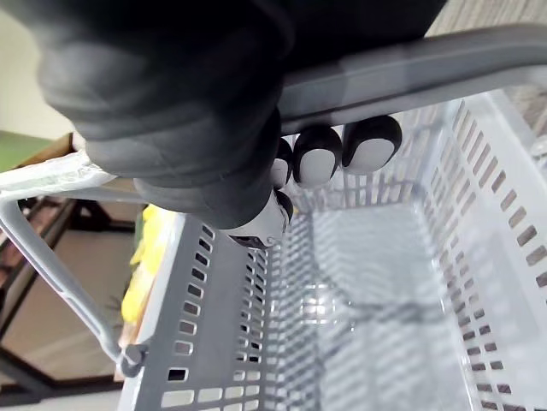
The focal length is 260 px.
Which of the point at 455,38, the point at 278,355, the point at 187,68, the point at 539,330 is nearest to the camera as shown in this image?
the point at 187,68

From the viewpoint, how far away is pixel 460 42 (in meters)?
0.066

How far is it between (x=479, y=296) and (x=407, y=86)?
0.770ft

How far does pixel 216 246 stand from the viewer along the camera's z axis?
9.83 inches

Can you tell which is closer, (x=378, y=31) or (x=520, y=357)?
(x=378, y=31)

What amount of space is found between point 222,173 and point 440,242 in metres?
0.319

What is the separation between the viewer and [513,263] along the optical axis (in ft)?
0.544

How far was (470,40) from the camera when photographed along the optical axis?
6.7 centimetres

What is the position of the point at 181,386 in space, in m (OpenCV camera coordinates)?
(-0.060, 0.121, 0.182)

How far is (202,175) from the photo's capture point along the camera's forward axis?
61 millimetres

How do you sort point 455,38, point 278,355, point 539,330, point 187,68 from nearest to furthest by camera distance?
point 187,68 < point 455,38 < point 539,330 < point 278,355

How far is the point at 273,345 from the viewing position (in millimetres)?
316

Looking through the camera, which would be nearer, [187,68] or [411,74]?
[187,68]

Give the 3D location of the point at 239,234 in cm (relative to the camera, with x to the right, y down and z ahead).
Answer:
(-1.0, 0.7, 9.4)

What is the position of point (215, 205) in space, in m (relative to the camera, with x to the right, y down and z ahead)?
(-0.014, -0.003, 0.071)

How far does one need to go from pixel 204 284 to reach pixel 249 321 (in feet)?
0.321

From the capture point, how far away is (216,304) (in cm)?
24.0

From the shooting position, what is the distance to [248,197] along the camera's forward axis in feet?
0.238

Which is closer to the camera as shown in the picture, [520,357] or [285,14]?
[285,14]

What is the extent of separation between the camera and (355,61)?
6.6 centimetres

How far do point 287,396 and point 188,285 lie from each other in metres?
0.188

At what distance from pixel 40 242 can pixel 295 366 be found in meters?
0.277

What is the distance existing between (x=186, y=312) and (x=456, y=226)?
262 mm
